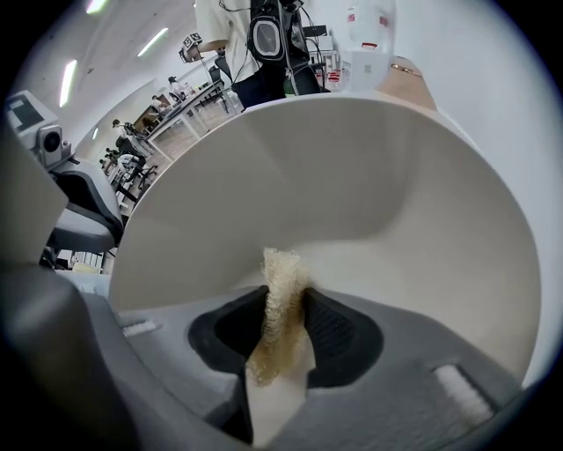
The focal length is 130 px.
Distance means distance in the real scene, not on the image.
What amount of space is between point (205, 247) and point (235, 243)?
0.03 m

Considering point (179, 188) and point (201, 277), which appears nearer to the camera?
point (179, 188)

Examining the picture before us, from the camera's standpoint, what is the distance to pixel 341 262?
112mm

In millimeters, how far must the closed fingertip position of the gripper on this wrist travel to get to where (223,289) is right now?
63

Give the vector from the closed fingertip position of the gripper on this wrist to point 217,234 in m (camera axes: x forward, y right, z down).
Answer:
(0.011, -0.055, -0.040)

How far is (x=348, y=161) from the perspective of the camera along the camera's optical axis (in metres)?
0.09

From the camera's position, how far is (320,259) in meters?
0.12

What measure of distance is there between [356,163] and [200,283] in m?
0.18

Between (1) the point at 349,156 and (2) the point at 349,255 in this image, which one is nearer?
(1) the point at 349,156

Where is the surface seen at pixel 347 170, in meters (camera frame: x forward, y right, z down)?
(0.096, 0.049, -0.040)

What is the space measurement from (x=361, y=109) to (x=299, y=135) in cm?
4.7

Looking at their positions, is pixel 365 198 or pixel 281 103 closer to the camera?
pixel 281 103

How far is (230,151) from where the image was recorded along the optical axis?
0.09 m

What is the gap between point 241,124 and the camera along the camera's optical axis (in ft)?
0.28

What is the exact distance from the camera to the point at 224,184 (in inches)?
4.06

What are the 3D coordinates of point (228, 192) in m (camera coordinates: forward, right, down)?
(0.107, -0.047, -0.024)

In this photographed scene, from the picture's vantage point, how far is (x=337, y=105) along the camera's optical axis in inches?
2.68

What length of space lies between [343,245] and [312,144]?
0.09 metres

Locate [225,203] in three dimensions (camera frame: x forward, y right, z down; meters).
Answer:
(0.110, -0.051, -0.015)

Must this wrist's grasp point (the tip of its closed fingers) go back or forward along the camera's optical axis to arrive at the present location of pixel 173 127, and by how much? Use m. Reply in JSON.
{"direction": "forward", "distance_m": 2.822}

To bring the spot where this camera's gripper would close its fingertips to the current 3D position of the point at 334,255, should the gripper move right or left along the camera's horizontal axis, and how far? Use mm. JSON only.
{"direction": "right", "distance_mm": 53}

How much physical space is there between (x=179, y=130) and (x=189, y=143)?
139.1 centimetres

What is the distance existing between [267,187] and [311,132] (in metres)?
0.06

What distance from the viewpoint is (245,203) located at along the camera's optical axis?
0.379 feet

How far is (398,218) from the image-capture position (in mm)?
92
